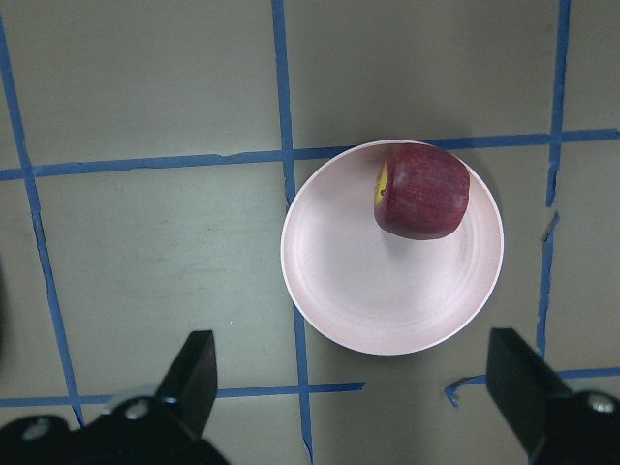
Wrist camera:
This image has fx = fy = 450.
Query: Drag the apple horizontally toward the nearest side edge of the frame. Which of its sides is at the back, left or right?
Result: left
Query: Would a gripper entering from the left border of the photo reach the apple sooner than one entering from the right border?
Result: no
